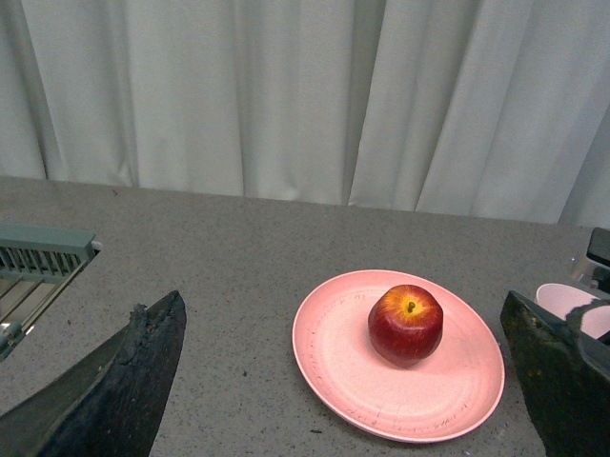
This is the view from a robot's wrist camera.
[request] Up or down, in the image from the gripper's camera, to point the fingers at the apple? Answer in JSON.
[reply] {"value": "down"}
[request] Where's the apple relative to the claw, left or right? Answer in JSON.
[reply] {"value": "right"}
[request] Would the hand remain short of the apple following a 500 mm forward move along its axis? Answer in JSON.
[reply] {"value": false}
